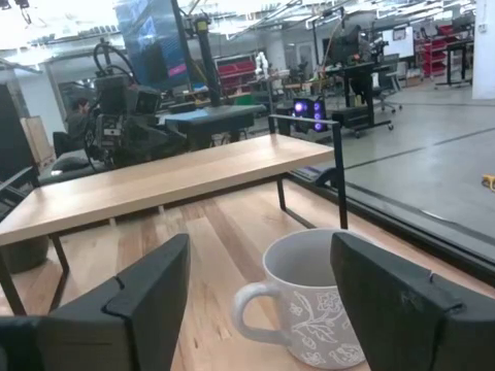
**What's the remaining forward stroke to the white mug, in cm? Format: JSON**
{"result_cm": 11.1}

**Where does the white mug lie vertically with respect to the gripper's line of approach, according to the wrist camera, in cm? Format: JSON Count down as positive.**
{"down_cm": 14.7}

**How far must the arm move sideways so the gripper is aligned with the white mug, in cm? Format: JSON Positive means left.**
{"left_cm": -6.0}

